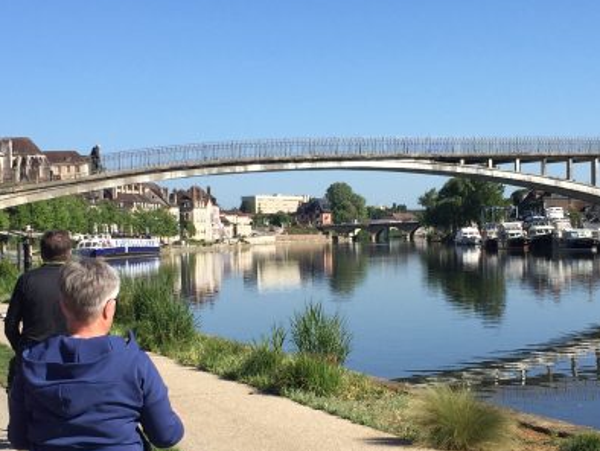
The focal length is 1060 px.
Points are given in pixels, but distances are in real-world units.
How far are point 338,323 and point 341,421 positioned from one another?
18.8 ft

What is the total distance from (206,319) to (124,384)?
34.8 metres

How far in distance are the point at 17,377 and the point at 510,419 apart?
30.4ft

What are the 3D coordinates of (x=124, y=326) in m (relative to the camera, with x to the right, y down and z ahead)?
(-3.53, 2.06, 21.70)

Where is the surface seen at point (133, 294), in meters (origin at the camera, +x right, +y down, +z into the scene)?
(-3.71, 1.57, 24.06)

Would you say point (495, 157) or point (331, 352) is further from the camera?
point (495, 157)

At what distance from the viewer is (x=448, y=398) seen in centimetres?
1134

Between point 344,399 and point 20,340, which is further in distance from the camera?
point 344,399

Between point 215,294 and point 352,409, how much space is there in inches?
1603

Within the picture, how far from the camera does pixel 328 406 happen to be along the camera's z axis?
1307 centimetres

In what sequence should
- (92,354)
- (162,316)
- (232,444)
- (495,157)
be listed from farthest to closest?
(495,157)
(162,316)
(232,444)
(92,354)

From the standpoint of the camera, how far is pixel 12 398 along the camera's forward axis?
372 centimetres

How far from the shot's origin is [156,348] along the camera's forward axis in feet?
67.0

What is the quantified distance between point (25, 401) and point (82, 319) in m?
0.33

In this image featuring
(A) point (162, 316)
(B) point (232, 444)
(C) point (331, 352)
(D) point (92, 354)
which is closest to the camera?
(D) point (92, 354)

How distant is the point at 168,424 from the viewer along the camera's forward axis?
3616mm

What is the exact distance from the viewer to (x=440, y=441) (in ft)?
34.8

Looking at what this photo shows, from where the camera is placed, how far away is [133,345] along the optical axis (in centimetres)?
372

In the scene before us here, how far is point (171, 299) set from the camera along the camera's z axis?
912 inches

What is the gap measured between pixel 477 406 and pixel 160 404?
27.0ft

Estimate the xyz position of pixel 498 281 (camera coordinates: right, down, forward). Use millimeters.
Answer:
(11318, 3187, 59783)

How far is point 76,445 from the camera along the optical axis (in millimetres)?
3517

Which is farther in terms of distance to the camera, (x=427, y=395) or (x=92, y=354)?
(x=427, y=395)
